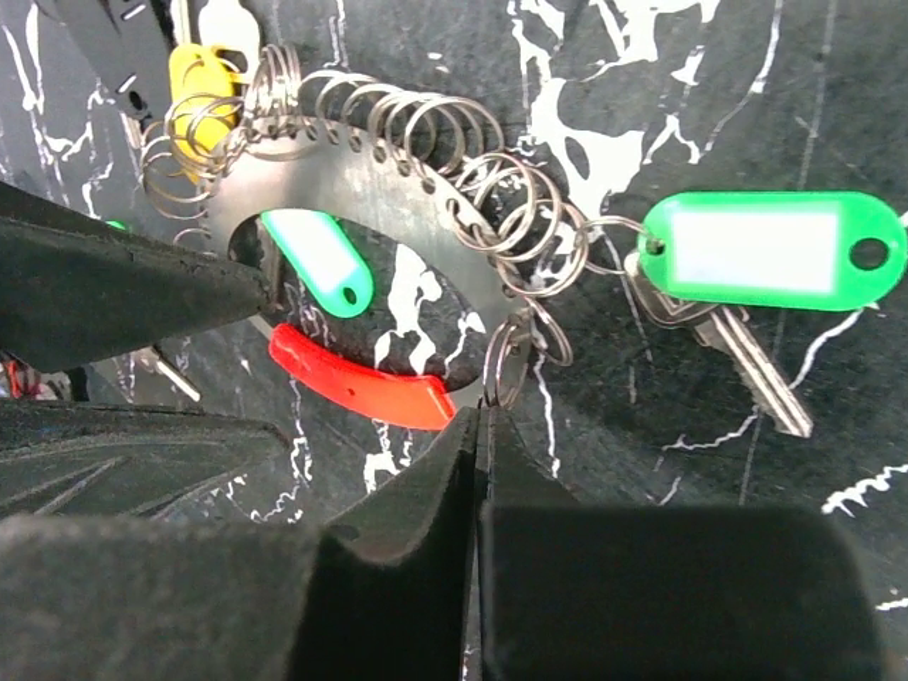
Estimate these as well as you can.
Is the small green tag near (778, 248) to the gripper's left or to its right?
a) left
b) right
b
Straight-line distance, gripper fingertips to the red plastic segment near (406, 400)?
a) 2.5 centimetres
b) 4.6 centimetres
b
